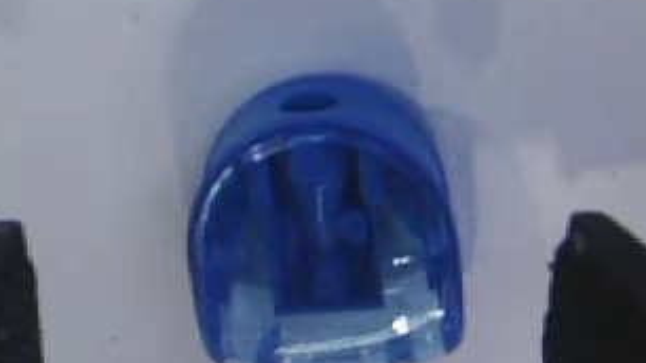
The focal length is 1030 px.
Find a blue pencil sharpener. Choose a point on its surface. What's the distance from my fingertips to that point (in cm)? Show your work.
Where the fingertips would meet: pixel (285, 246), depth ≈ 12.1 cm
Blue pencil sharpener: pixel (324, 235), depth ≈ 13.6 cm
Ahead = object depth - fingertip depth = 13.6 - 12.1 = 1.5 cm
Right of the fingertips ≈ 0.5 cm
Down from the fingertips ≈ 0.2 cm
Distance = √(ahead² + right² + down²) = √(1.5² + 0.5² + 0.2²) = 1.6 cm
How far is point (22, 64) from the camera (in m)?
0.15
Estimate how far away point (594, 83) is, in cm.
14.4
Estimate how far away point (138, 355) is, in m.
0.16
